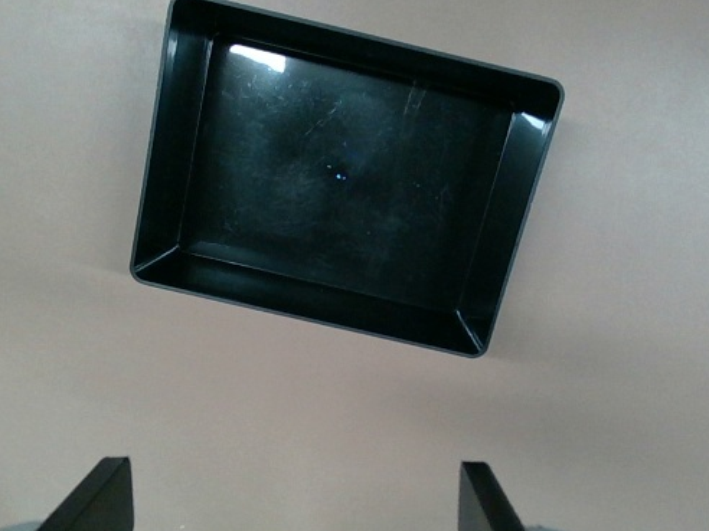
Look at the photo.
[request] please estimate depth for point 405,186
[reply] Approximately 56.6 cm
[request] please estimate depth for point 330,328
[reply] Approximately 59.7 cm
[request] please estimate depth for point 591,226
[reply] Approximately 57.3 cm
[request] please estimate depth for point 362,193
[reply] Approximately 56.7 cm
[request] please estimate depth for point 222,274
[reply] Approximately 55.4 cm
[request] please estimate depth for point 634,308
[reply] Approximately 59.0 cm
